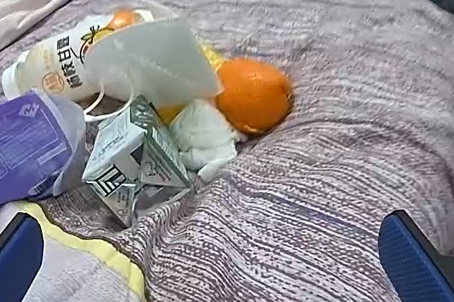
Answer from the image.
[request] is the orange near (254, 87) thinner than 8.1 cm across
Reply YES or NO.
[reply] YES
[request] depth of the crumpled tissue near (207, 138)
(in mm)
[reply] About 299 mm from the camera.
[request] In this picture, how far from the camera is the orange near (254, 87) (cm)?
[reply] Close to 30.1 cm.
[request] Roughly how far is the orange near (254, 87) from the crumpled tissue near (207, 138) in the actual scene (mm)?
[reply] Best guess: 50 mm.
